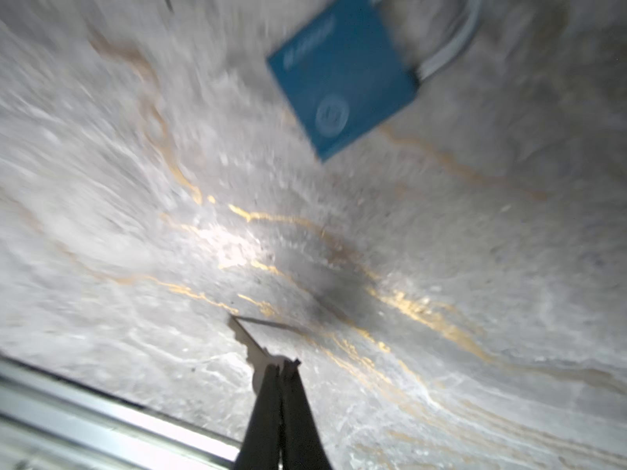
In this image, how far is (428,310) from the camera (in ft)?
0.382

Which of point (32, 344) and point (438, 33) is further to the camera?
point (32, 344)

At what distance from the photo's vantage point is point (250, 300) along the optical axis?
0.119m

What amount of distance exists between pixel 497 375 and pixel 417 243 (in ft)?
0.214

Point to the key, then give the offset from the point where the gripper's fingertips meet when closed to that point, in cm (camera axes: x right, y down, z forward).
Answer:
(247, 337), offset (-1.9, -0.2, 3.0)

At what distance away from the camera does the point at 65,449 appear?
0.152m

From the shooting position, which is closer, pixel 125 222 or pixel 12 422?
pixel 125 222

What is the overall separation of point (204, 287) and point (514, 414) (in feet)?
0.479

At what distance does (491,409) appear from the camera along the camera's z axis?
0.419 feet

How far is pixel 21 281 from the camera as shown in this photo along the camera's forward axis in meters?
0.123

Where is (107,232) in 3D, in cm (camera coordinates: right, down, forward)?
(-9.8, -0.1, 11.3)

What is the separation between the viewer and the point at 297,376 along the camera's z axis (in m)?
0.086

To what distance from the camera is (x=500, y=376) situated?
12.3 cm

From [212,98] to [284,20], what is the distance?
3.6 centimetres

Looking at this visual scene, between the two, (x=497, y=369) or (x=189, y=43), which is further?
(x=497, y=369)

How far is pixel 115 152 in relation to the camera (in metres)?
0.103

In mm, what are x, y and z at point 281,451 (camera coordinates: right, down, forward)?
(-8, 50, 65)

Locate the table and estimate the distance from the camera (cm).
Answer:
[81, 204], 11.0 cm
